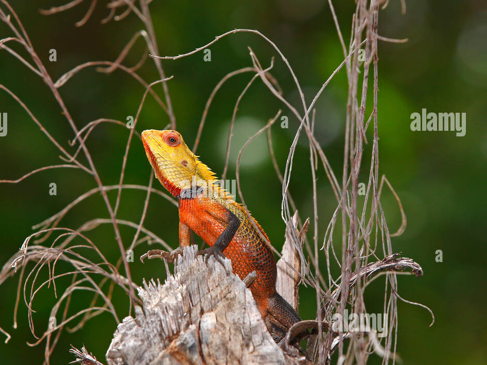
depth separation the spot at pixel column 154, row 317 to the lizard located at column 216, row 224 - 8 cm
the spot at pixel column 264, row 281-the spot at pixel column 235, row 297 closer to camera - the spot at pixel column 235, row 297
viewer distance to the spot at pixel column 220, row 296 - 27 cm
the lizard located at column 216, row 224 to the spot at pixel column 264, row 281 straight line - 3 cm
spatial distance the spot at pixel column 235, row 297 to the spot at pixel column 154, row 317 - 3 cm
